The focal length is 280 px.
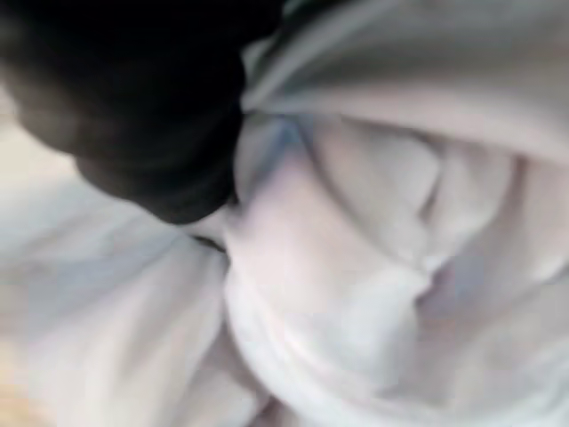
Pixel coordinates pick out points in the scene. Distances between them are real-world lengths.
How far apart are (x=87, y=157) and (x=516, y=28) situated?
115mm

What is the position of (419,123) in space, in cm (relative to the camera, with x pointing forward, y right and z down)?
(7.4, 3.9, -2.7)

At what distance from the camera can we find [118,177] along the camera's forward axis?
70 mm

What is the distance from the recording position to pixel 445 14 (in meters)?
0.07

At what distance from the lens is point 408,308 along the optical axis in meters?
0.08

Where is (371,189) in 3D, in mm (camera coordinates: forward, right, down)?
(71, 25, -10)

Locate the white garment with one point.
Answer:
(356, 267)

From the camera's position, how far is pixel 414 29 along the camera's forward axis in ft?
0.24

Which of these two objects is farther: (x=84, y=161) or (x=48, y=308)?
(x=48, y=308)

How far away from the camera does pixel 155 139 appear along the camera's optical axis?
0.204 ft

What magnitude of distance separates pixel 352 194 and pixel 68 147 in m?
0.07

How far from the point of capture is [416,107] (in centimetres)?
7.4

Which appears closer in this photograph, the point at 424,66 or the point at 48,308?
the point at 424,66

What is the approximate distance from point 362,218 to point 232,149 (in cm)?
3.8

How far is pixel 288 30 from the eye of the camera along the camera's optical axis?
0.06m

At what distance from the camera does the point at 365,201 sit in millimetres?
71

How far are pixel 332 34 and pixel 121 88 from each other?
0.159ft
